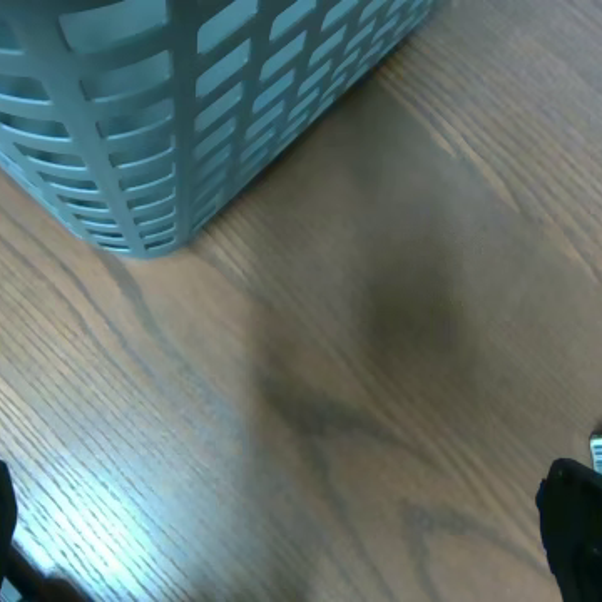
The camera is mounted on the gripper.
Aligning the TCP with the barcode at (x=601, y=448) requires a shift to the right.
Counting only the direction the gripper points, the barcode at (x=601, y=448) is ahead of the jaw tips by 19.3 cm.
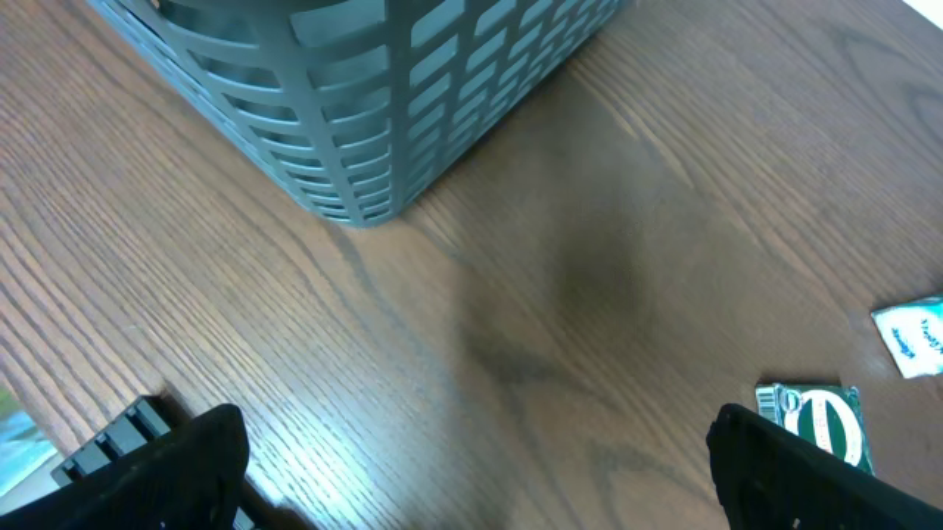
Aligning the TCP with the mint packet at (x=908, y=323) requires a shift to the right.
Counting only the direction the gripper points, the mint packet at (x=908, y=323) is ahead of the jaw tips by 23.2 cm.
